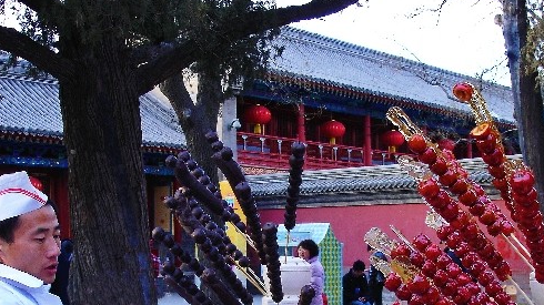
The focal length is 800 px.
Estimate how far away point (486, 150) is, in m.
1.991
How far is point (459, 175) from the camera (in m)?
2.014
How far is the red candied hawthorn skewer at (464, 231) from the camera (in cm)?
197.5
